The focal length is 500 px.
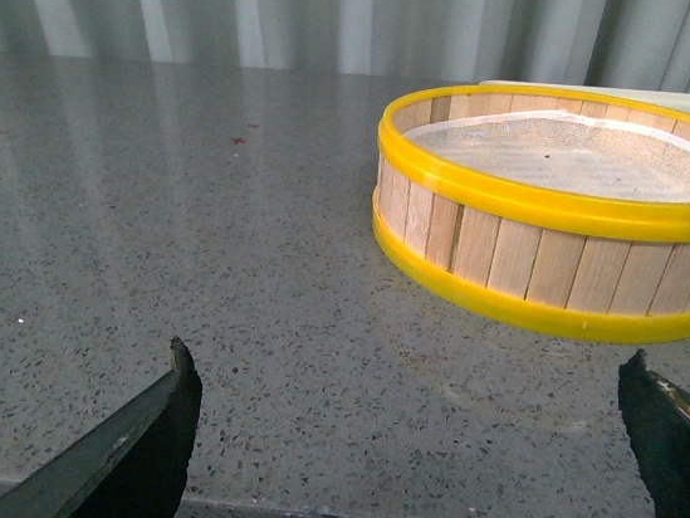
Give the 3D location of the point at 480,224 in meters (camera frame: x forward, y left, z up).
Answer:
(0.221, -0.060, 0.015)

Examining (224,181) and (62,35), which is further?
(62,35)

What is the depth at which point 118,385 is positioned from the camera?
0.633 ft

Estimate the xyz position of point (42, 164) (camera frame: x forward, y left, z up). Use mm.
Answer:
(399, 236, 74)

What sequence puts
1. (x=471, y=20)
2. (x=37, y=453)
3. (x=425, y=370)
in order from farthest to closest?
1. (x=471, y=20)
2. (x=425, y=370)
3. (x=37, y=453)

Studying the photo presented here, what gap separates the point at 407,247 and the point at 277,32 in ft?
1.953

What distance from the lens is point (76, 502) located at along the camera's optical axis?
0.063 m

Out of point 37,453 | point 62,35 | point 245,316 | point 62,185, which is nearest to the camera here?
point 37,453

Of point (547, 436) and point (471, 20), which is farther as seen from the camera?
point (471, 20)

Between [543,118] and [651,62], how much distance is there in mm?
443

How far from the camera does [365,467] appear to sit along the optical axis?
6.43 inches

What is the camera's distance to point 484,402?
0.189m

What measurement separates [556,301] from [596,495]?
0.087 metres

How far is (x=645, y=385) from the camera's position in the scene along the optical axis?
0.089m

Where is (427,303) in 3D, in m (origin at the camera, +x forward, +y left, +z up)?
(0.247, -0.041, -0.022)

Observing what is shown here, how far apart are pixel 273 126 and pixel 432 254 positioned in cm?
31.5

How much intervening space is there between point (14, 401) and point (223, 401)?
7.6 cm

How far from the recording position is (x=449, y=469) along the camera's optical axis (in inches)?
6.41

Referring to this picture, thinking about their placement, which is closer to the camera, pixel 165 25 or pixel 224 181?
pixel 224 181

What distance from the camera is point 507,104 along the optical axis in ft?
1.260

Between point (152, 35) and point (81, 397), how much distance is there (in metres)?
0.710

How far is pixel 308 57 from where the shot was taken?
77.6cm

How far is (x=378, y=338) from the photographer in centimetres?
22.2
